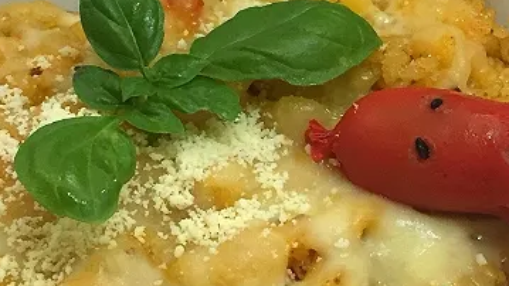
> Guess how far the spot at pixel 261,140 is from the lens. Report lengths in inches. Tell me briefly.
Looks like 12.0 in.
> Give the depth of the green herb sprig seen at 172,79 relative to the camera. Report lengths in inches. Tell me briefly.
11.7 in from the camera.
> Checking: how far is the basil leaf seen at 287,43 from my camera right now in inches? Tell me briefly.
The depth is 11.9 in.
> how far is it the green herb sprig seen at 172,79 to the basil leaf seen at 287,43
Report lengths in inches. Tell me briefly.
Roughly 0.8 in.
> Depth of the spot at pixel 43,271 from the viewer in inches? Tell me briefly.
It's about 11.2 in away.
> Please tell me the depth of the spot at pixel 359,189 as seen from the camera. Report lengths in inches. Tell me briefly.
The camera is 12.0 in from the spot at pixel 359,189.
> depth of the spot at pixel 430,247
Report lengths in inches. Tell me briefly.
Approximately 11.8 in.
